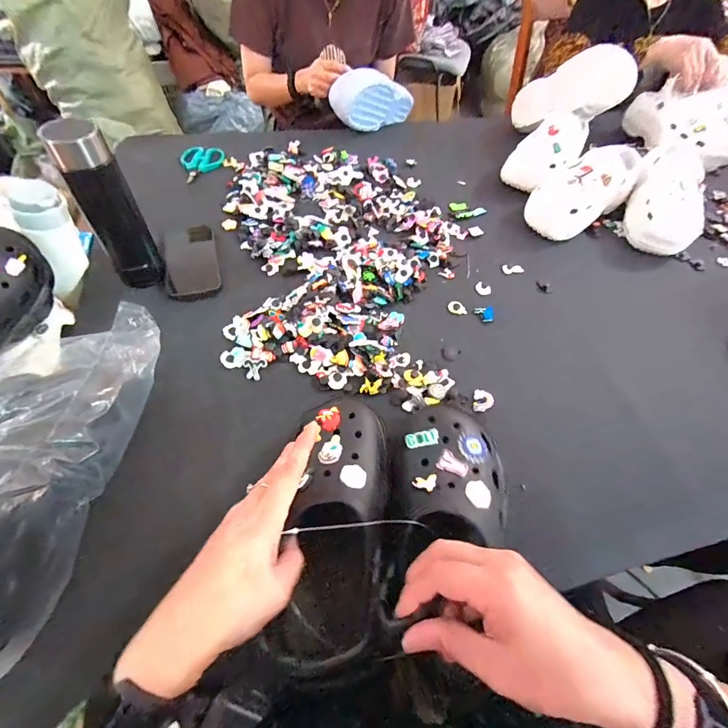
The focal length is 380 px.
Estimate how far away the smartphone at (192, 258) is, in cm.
61.7
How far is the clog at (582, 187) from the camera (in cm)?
69.1
